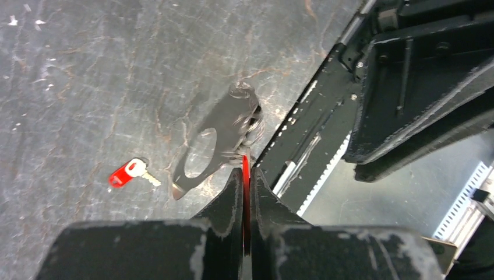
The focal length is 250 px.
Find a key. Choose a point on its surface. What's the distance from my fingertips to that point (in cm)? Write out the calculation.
Where the fingertips would meet: at (247, 172), depth ≈ 14.9 cm
Key: at (136, 168), depth ≈ 35.2 cm
Forward = object depth − fingertip depth = 35.2 − 14.9 = 20.3 cm
Right of the fingertips ≈ -15.8 cm
Down from the fingertips ≈ 2.1 cm
Total distance = √(forward² + right² + down²) = √(20.3² + (-15.8)² + 2.1²) = 25.8 cm
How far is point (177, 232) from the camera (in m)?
0.033
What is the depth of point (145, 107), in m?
0.344
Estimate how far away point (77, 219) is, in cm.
34.3
